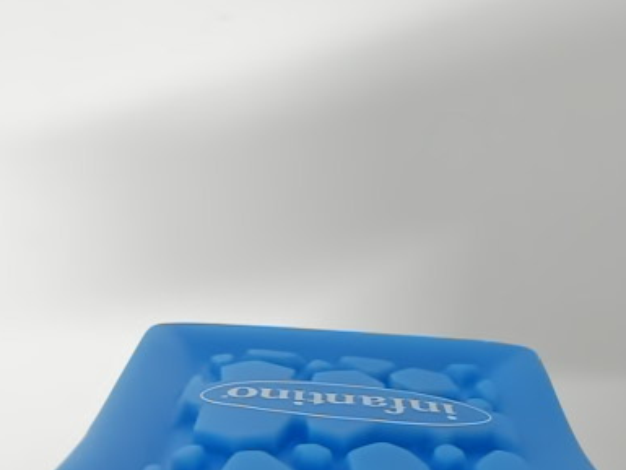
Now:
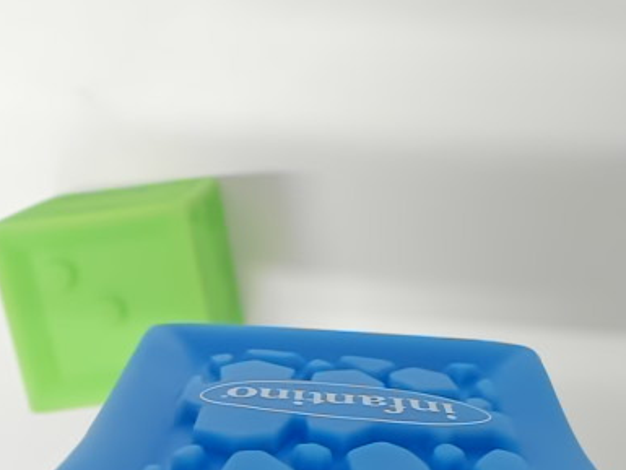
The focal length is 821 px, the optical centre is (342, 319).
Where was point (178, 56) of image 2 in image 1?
out of view
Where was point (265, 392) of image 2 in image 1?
moved
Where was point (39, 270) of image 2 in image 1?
out of view
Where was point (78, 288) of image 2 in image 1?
out of view
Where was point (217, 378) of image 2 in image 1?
moved
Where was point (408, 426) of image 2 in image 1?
moved
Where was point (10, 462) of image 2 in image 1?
out of view
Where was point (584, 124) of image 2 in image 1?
out of view
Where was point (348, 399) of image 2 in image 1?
moved
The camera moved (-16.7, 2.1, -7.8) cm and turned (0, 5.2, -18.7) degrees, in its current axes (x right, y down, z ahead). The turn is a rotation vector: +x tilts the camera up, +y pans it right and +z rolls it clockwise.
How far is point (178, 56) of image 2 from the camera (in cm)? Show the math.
Match in image 1: out of view, so can't triangulate
Depth ~ 25.5 cm
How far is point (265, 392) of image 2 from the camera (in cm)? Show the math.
Match in image 1: it moved, so can't triangulate
Depth ~ 9.2 cm
